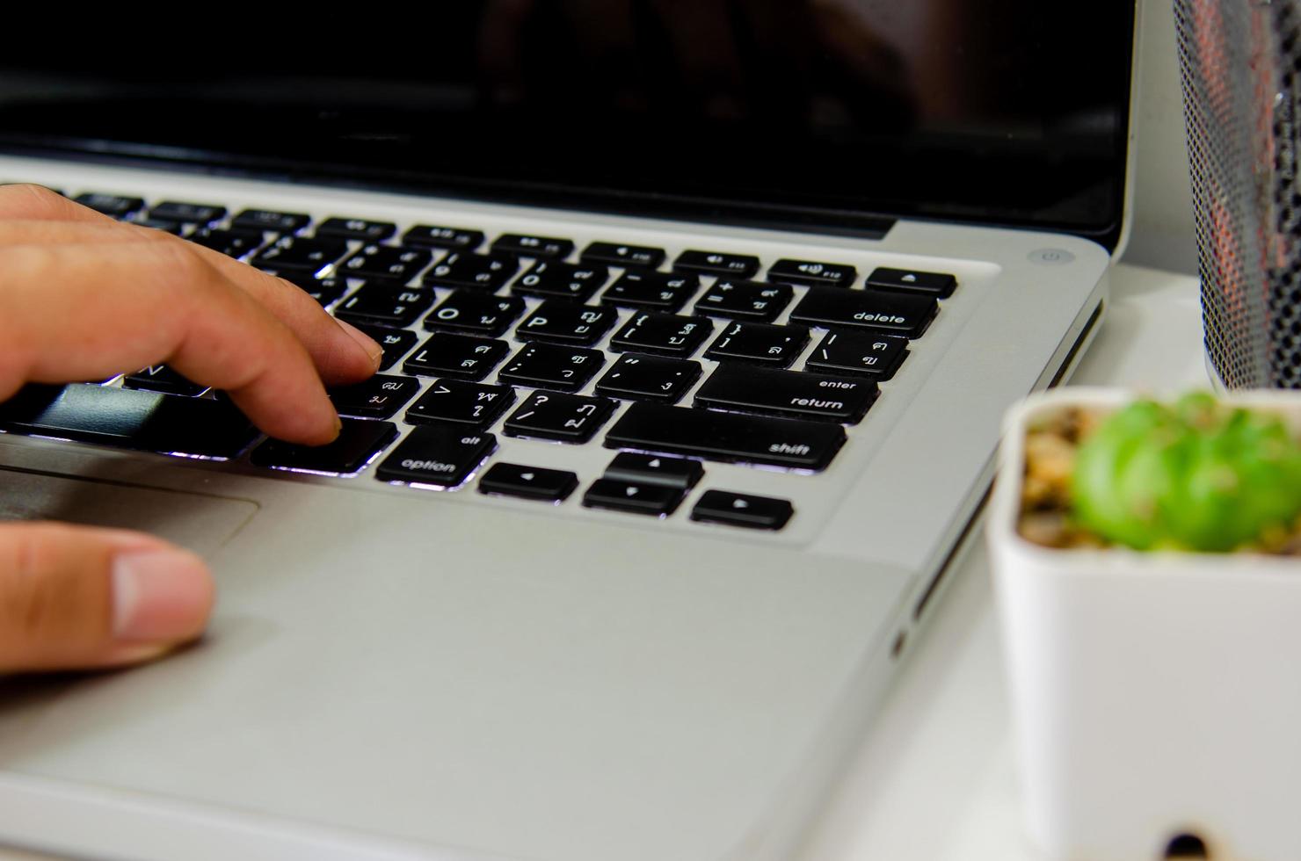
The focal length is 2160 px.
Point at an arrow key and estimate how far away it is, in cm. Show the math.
Pixel: (633, 497)
Endpoints: (585, 493), (680, 501)
Size in the image = √((680 - 585)² + (501 - 493)²) = 95 px
True size ≈ 1.5 cm
Depth = focal length × true size / size in the image = 2160 × 1.5 / 95 = 34.1 cm
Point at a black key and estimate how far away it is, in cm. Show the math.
Pixel: (728, 436)
Endpoints: (610, 428), (839, 446)
Size in the image = √((839 - 610)² + (446 - 428)²) = 230 px
True size ≈ 3.8 cm
Depth = focal length × true size / size in the image = 2160 × 3.8 / 230 = 35.7 cm
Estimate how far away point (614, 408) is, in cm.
37.5
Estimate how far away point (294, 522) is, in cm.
35.3
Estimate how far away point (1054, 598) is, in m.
0.265
